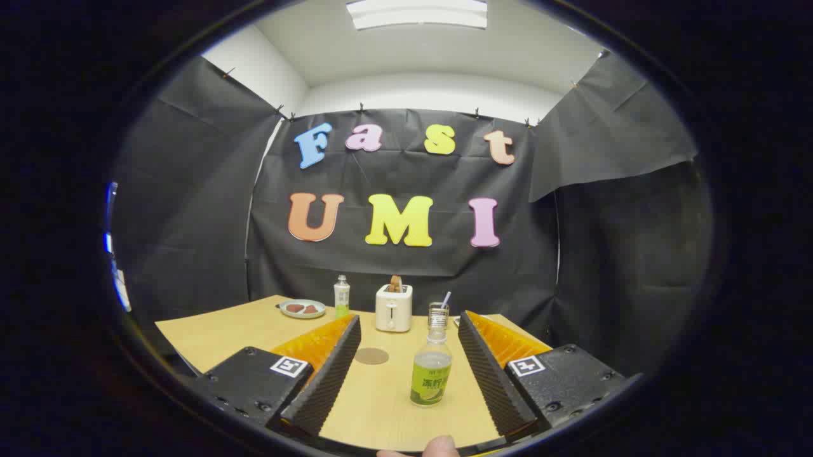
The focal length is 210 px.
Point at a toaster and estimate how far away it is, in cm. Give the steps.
Position in the image: (394, 307)
Edge pixels: (375, 307), (412, 308)
Apparent span = sqrt((412 - 375)^2 + (308 - 307)^2) = 37 px
Actual span: about 12.0 cm
Depth = focal length * actual span / apparent span = 210 * 12.0 / 37 = 68.1 cm
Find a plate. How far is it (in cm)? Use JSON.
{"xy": [302, 308], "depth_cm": 68.1}
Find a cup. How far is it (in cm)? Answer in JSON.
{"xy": [438, 315], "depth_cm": 67.9}
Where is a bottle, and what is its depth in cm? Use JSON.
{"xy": [431, 370], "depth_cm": 22.2}
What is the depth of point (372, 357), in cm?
42.6
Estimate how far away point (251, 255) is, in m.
0.952
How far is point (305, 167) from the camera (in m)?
1.040
